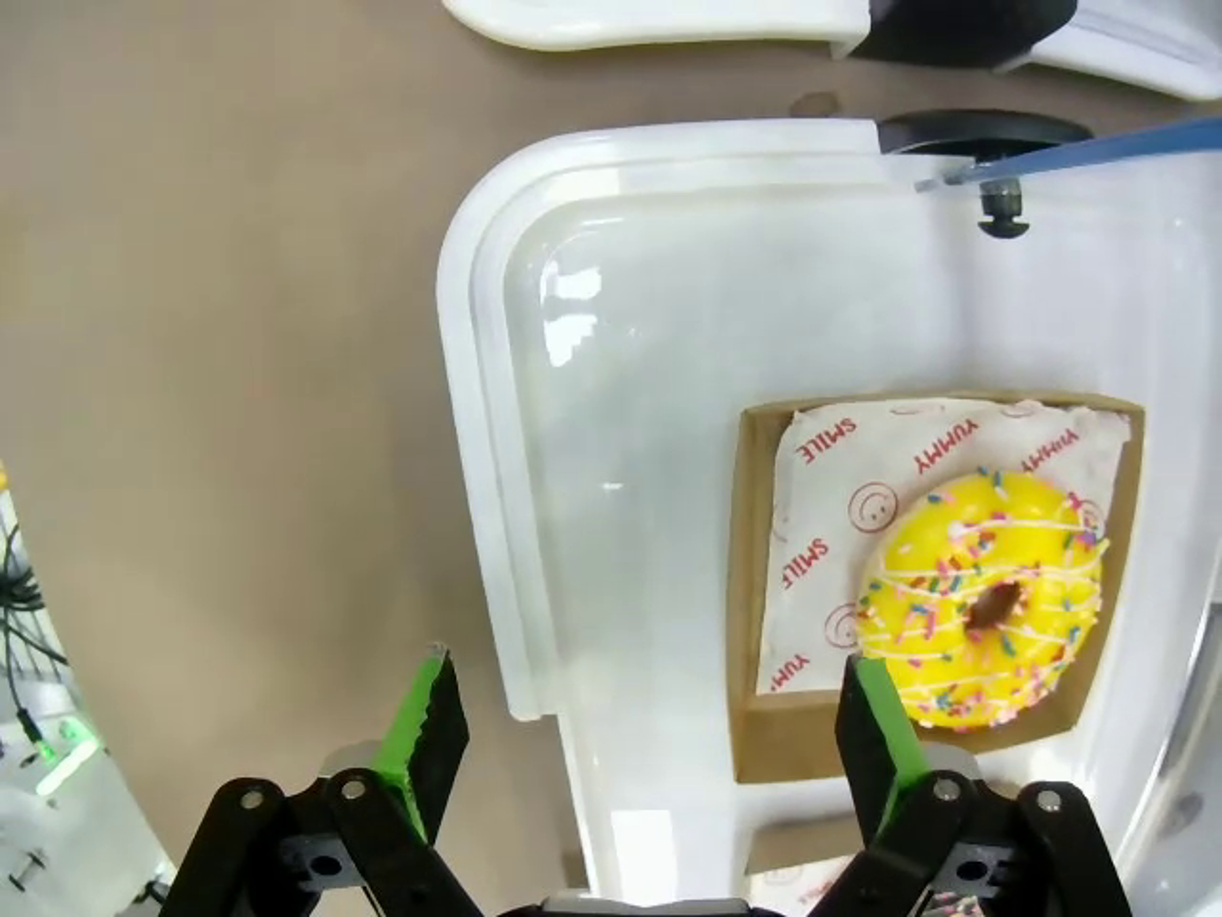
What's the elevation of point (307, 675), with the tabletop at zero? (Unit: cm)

0.0cm

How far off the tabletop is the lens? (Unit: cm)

21.6cm

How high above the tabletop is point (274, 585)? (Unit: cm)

0.0cm

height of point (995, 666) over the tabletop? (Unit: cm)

3.8cm

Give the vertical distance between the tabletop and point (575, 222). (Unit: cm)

1.5cm

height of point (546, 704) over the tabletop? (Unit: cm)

2.4cm

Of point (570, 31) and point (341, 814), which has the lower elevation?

point (570, 31)

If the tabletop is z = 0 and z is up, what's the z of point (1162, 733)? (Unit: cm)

1.6cm

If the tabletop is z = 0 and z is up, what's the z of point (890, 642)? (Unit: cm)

3.5cm

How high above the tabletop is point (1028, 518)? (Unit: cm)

3.8cm

